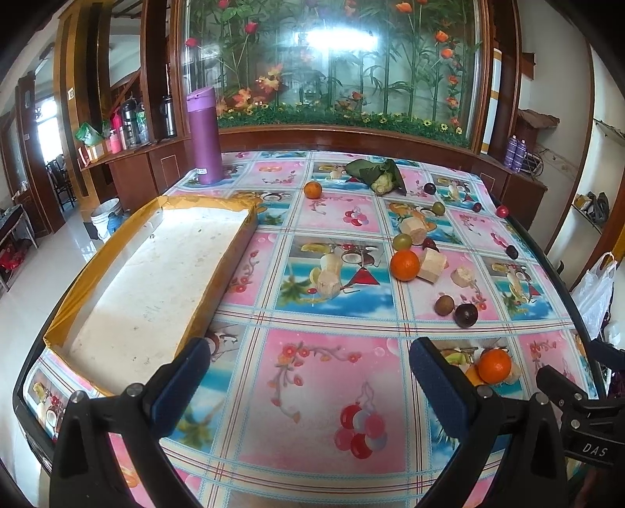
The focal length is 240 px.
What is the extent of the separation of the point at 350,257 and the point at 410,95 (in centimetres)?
129.5

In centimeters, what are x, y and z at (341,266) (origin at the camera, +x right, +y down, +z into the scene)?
(3.8, -0.3, 28.1)

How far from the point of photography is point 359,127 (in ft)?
3.65

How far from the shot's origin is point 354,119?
1.10m

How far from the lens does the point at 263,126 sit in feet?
3.69

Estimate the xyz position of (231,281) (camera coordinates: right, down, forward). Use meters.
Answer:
(-0.087, 0.014, 0.261)

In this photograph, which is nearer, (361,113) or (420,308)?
(420,308)

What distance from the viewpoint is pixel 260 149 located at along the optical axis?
1214 millimetres

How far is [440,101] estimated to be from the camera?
0.98m

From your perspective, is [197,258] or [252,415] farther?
[197,258]

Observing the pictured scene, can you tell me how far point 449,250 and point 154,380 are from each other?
36.6 cm

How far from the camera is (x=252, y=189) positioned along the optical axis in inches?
17.39

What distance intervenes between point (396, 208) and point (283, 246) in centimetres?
22.3

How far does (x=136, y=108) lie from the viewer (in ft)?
3.46

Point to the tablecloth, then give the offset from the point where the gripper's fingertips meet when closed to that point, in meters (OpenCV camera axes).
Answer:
(320, 375), offset (0.010, 0.052, 0.052)

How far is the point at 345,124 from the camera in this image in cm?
111.8

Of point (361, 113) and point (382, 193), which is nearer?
point (382, 193)

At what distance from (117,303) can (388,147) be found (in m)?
1.32
